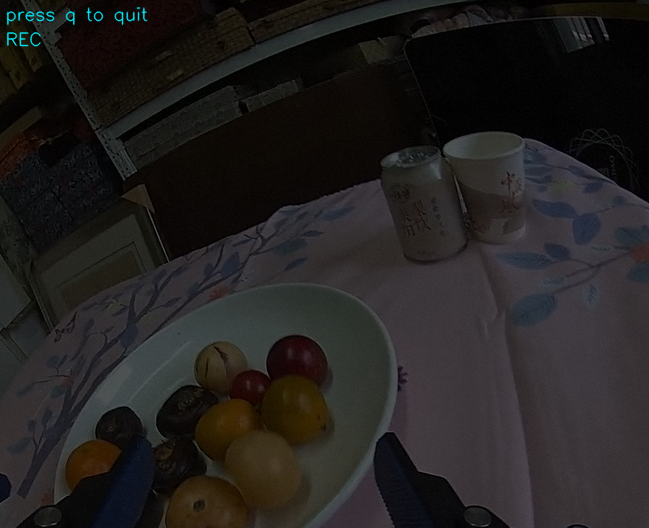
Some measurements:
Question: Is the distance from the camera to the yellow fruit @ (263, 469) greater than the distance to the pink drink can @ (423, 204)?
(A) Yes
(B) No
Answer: B

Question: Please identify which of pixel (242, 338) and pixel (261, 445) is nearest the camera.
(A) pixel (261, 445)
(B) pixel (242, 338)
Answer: A

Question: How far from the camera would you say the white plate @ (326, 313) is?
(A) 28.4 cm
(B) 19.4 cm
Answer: A

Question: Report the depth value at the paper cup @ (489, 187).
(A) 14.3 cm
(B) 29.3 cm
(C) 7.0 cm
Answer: B

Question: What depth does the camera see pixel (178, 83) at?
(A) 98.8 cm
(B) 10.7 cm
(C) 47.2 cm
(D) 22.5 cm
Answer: A

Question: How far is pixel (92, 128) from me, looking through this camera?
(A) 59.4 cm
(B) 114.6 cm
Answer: B

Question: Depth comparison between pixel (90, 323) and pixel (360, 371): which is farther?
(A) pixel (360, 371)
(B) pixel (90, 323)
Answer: B

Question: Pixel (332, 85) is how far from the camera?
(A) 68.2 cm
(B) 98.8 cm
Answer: B

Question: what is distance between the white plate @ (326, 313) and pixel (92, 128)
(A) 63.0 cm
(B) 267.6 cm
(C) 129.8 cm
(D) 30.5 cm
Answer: C

